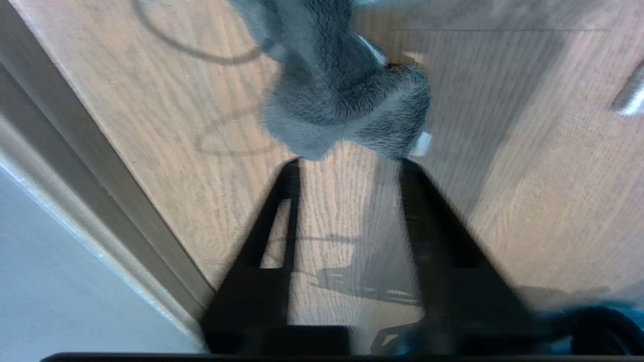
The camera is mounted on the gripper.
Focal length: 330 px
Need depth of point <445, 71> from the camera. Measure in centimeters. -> 21.3 cm
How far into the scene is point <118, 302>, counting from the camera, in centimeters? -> 34.8 cm
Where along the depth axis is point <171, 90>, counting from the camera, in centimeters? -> 24.7 cm
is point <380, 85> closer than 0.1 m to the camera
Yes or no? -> no
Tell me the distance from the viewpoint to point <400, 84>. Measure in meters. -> 0.190 m
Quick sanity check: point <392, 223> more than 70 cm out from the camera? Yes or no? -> no
